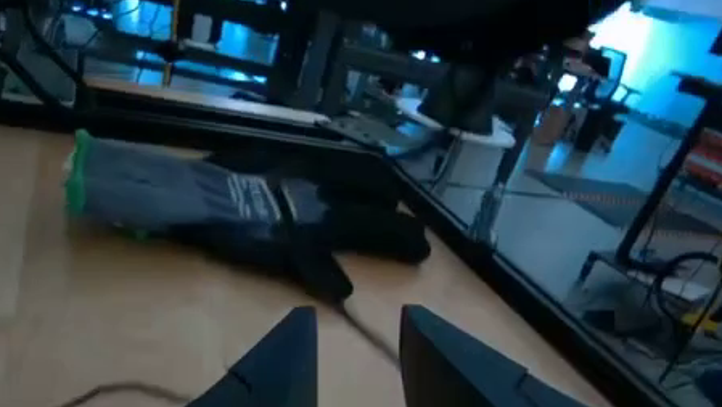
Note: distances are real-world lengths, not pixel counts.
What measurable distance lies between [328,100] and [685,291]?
172.7 centimetres

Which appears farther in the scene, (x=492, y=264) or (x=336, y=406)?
(x=492, y=264)

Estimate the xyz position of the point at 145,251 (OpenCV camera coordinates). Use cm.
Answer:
(-12.3, 2.7, 28.5)

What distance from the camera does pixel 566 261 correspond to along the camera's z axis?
2.688 m

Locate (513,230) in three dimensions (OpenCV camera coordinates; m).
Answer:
(0.799, 0.149, 2.855)

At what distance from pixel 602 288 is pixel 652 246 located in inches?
21.08

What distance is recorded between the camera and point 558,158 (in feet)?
13.885

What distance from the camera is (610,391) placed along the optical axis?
306mm

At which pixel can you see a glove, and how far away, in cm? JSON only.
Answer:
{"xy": [214, 208], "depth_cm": 31.1}

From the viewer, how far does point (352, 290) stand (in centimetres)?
30.5

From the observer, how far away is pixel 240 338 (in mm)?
248

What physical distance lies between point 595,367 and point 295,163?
0.793 feet

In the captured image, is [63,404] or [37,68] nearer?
[63,404]

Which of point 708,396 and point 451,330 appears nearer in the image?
point 451,330

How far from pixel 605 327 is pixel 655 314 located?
37.5 centimetres

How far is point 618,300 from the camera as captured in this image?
239.0 cm

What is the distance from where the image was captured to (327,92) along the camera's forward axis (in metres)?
2.355

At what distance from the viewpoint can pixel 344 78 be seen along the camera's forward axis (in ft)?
7.724
